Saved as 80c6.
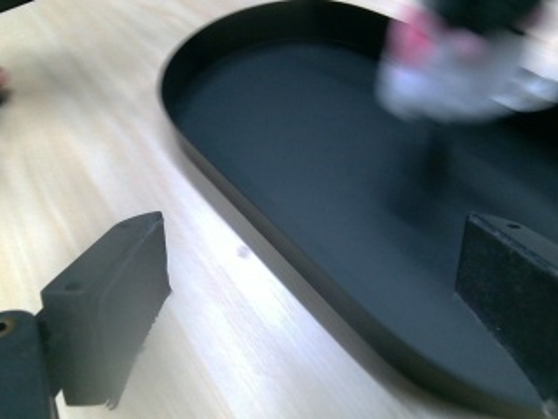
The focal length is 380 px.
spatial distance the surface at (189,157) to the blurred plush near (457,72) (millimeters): 146
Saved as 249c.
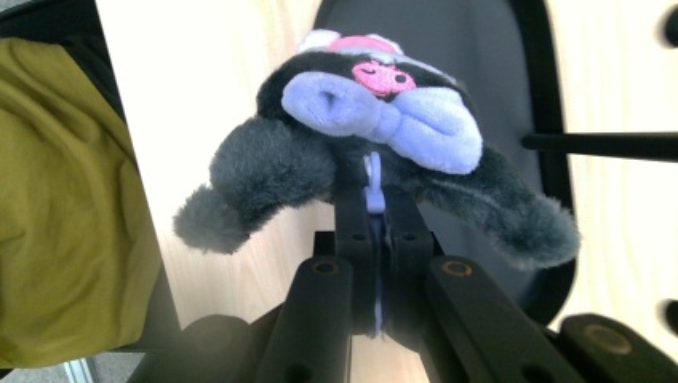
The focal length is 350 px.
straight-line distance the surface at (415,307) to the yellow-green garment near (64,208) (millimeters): 378
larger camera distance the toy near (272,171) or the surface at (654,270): surface at (654,270)
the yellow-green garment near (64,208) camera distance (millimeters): 333
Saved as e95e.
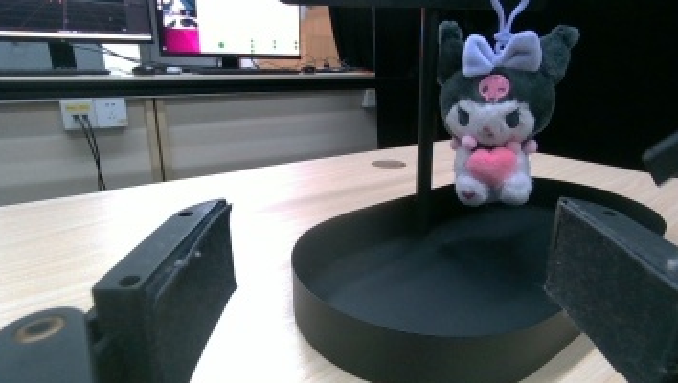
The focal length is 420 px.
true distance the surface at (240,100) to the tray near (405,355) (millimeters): 1285
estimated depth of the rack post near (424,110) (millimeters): 310
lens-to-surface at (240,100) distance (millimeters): 1355
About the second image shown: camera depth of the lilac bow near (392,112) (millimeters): 90
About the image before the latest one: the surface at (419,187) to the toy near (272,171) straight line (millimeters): 52
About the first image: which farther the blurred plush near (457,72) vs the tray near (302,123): tray
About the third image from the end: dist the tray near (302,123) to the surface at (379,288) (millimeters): 114
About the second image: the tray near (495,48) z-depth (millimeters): 241
